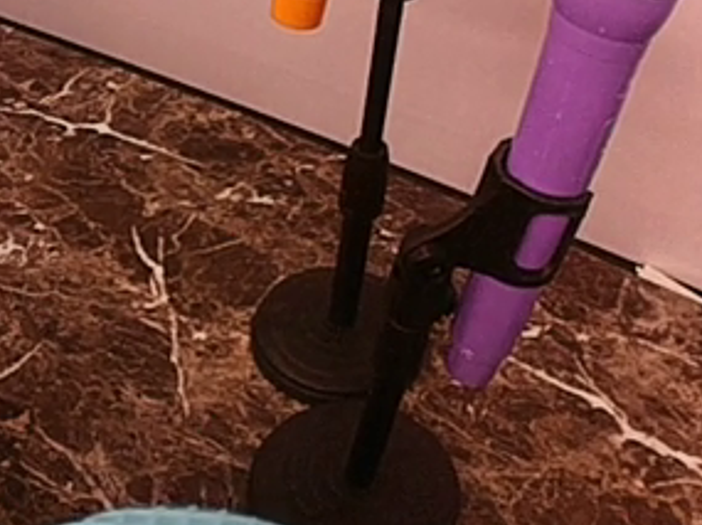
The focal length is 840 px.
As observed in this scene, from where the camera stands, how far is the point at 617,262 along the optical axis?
2.102 feet

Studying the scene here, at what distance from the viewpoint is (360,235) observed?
46.1cm

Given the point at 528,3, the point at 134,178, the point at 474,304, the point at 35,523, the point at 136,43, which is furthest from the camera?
the point at 136,43

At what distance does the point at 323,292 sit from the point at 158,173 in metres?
0.183

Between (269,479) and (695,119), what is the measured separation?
0.371 meters

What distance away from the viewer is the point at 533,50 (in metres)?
0.583

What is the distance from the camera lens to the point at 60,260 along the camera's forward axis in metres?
0.556

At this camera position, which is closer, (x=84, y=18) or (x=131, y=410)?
(x=131, y=410)

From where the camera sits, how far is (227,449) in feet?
1.525

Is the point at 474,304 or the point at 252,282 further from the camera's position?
the point at 252,282

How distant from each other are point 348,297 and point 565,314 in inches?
6.60

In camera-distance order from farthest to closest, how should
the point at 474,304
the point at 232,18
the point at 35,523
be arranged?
1. the point at 232,18
2. the point at 35,523
3. the point at 474,304

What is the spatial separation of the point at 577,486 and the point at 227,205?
0.319 meters

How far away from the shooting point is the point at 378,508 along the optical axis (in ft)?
1.407

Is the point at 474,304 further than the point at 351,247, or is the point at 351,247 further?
the point at 351,247

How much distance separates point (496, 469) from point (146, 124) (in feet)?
1.332

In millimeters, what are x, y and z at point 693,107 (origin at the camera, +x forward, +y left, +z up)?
(550, -241, 101)

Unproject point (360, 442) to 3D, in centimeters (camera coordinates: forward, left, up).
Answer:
(41.2, -0.6, -8.8)

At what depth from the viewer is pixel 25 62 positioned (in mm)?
738

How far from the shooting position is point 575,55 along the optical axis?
26.7cm

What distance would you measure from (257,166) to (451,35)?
0.182 metres

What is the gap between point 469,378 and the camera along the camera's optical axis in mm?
376

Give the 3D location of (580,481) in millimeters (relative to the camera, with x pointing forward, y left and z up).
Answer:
(473, -136, -127)
